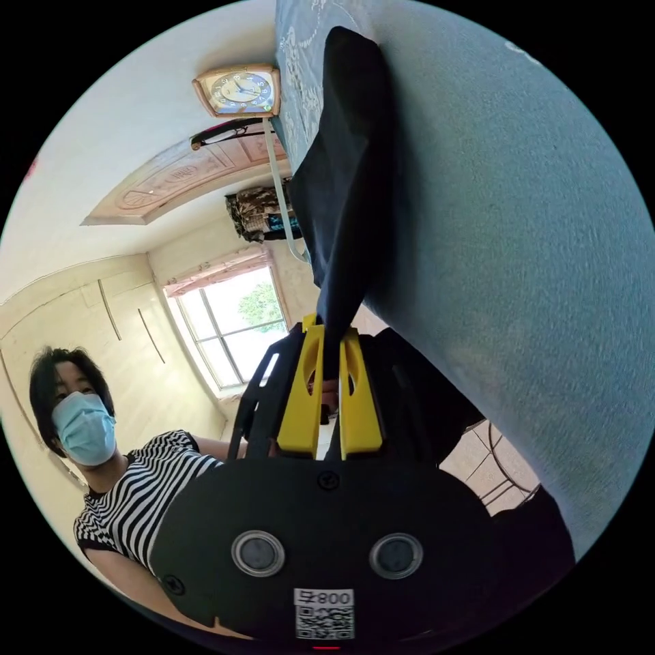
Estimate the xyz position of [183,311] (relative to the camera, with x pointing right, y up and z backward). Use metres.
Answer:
(-2.555, 0.390, -2.878)

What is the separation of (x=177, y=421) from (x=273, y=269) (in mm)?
2930

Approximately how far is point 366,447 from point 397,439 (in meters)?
0.012

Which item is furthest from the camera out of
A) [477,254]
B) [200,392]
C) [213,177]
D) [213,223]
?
[200,392]

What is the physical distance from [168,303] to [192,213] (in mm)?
1728

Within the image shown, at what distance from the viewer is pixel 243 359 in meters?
3.545

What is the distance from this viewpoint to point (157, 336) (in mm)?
2443

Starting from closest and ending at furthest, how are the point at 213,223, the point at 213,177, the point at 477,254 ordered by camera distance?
the point at 477,254 < the point at 213,177 < the point at 213,223

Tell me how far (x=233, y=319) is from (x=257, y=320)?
0.451m

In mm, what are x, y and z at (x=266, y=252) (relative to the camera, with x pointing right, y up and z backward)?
(-840, 1125, -2481)

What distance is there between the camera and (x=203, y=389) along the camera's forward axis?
329.4cm

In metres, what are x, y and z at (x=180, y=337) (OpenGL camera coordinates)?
(-2.698, -0.076, -2.953)

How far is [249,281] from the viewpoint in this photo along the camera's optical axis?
2.820 meters

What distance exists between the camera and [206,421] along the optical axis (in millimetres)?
3071

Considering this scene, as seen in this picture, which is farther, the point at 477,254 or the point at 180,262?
the point at 180,262

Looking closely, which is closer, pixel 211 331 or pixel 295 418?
pixel 295 418

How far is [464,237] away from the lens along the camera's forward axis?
0.055 m

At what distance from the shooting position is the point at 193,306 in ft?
9.521

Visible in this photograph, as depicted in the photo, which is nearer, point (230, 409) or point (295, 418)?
point (295, 418)

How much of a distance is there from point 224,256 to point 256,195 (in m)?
1.247

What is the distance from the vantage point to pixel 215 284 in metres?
2.747

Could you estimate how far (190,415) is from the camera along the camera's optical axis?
2.727 metres

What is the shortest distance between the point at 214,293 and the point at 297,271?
4.716 ft
